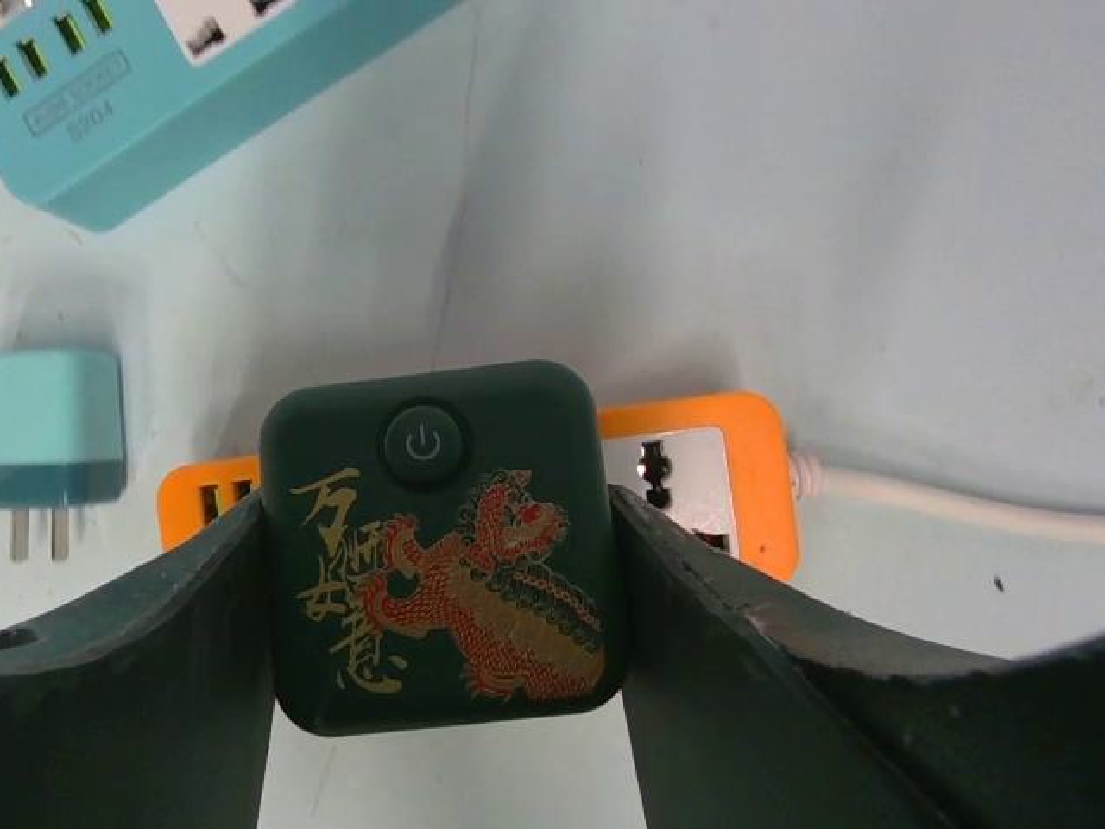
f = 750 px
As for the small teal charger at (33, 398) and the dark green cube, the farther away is the small teal charger.
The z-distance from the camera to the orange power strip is 0.190 metres.
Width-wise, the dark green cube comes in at 0.052 metres.
